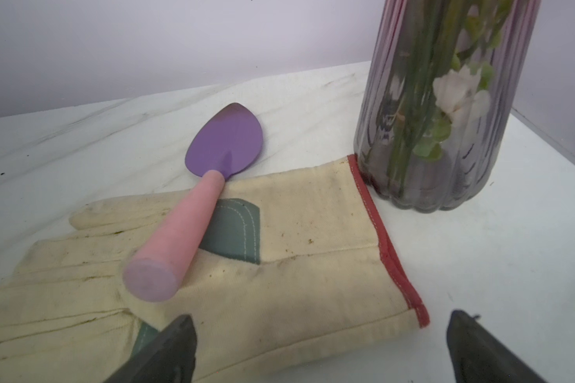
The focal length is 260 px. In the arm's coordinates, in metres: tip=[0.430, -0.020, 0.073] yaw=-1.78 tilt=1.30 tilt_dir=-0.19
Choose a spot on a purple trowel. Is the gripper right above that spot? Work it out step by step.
Purple trowel: at (227, 144)
Where the gripper would land: (325, 373)
Gap right in the picture ≈ -0.093 m
Gap up in the picture ≈ 0.174 m
Picture right, in the arm's axes = (cos(yaw), sin(yaw)) = (cos(-1.78), sin(-1.78)) = (-0.208, -0.978)
Picture up, in the arm's axes = (-sin(yaw), cos(yaw)) = (0.978, -0.208)
Move = gap right × picture right + gap up × picture up = -0.093 × (-0.208, -0.978) + 0.174 × (0.978, -0.208) = (0.190, 0.055) m
Goal = tip + move = (0.430, -0.020) + (0.190, 0.055) = (0.620, 0.035) m
Distance to move = √(0.190² + 0.055²) = 0.198 m
Lined up (within 0.02 m)? 0.198 ≥ 0.02, so no
